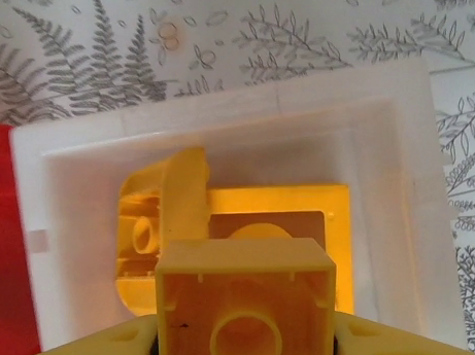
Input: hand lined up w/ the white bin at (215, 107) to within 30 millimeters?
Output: no
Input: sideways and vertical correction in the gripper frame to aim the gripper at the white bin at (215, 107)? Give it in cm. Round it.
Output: left by 1 centimeter / up by 4 centimeters
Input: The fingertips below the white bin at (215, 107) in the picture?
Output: yes
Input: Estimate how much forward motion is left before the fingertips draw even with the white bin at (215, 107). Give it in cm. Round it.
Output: 4 centimeters
